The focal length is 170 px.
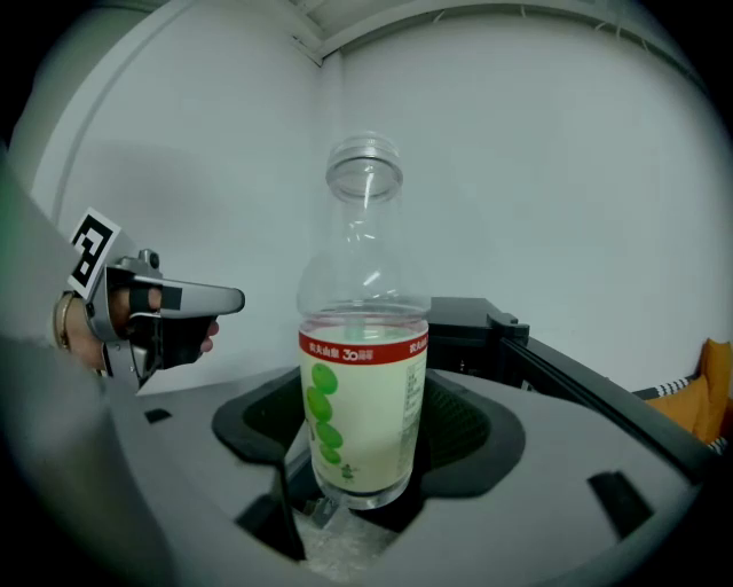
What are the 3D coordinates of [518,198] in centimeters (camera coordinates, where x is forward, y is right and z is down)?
(41.6, 49.1, -28.9)

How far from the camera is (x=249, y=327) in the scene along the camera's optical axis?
53.8 centimetres

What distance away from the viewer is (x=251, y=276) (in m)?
0.550

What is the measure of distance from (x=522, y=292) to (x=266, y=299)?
0.896 metres

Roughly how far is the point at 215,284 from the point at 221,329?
145mm

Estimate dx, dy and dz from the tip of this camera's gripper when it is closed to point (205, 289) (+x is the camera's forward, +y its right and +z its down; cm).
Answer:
(1.0, -13.0, -5.2)

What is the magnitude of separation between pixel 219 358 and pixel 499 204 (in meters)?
1.043

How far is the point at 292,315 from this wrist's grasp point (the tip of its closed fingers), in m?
0.671

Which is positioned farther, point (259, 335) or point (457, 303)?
point (259, 335)

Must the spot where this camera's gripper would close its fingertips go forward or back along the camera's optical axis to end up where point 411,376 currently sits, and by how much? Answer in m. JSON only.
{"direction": "back", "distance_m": 0.045}

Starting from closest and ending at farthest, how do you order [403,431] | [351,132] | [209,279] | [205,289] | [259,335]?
1. [403,431]
2. [205,289]
3. [209,279]
4. [259,335]
5. [351,132]

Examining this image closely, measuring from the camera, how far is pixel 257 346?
55.9 centimetres

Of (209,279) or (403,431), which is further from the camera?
(209,279)

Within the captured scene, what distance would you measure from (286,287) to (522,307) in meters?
0.871

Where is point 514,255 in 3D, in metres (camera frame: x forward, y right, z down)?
(0.448, 0.472, -0.105)

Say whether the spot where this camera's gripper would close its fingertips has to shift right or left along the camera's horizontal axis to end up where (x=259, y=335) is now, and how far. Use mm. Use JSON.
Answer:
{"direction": "left", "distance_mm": 391}

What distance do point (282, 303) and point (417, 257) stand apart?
55.6cm

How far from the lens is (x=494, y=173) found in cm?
44.0

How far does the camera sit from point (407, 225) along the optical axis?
1.992 feet

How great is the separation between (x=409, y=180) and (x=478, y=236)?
324 mm

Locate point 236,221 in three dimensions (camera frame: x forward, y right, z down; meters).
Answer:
(0.491, -0.447, -0.228)

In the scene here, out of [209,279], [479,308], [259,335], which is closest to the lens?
[479,308]

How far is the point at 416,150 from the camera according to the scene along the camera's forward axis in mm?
553

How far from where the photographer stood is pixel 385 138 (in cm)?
60.0

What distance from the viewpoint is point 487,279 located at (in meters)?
0.499

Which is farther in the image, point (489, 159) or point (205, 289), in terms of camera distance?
point (489, 159)

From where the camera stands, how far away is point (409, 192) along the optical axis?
0.589 meters
